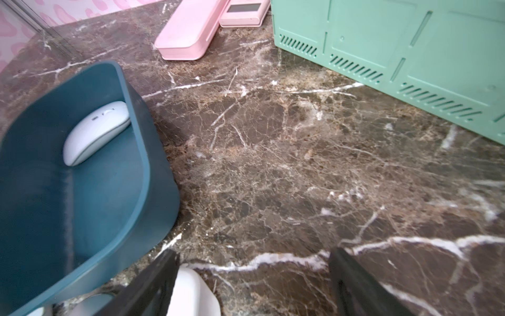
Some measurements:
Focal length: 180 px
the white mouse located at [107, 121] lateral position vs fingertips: left by 203 millimeters
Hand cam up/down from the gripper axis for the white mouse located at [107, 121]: up
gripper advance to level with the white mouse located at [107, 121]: 180 millimeters
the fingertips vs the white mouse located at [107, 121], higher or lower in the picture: lower
